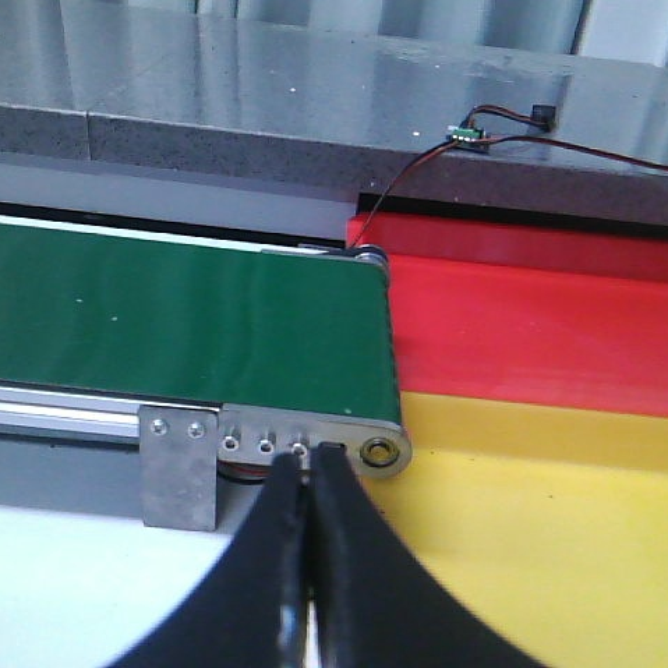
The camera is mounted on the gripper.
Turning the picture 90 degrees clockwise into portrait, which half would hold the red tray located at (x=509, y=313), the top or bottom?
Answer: Bottom.
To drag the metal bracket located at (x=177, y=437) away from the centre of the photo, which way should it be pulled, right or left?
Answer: Left.
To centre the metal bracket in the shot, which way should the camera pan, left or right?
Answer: Left.
